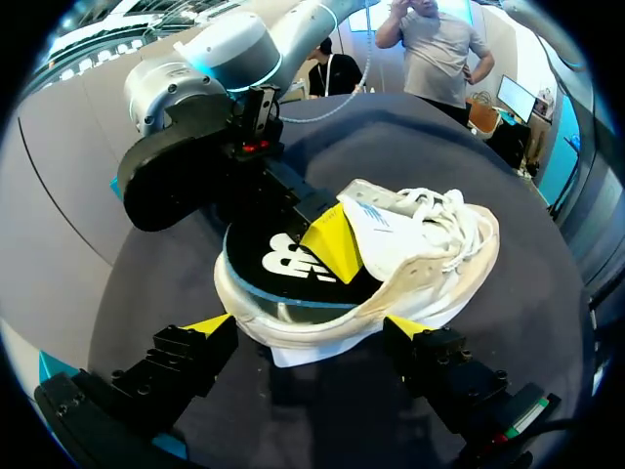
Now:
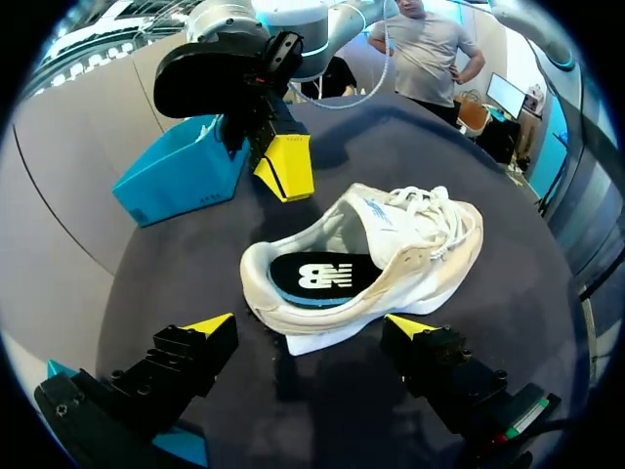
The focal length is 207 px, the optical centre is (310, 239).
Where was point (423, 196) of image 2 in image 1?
[434, 200]
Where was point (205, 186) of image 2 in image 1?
hidden
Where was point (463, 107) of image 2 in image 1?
[473, 109]
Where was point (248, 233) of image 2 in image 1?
hidden
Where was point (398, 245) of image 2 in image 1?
[403, 255]
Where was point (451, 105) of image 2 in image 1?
[463, 106]
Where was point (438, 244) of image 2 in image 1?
[452, 255]
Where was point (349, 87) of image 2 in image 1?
[358, 85]
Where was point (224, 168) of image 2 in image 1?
hidden
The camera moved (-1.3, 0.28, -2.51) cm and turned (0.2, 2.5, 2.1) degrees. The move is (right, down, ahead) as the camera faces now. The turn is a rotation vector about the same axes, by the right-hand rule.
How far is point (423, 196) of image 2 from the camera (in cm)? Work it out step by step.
Same point in image 1: (434, 200)
Lens distortion: too large to triangulate
Depth ≈ 17.7 cm
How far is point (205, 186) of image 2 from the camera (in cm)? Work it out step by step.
Same point in image 1: hidden, so can't triangulate
Depth ≈ 35.4 cm
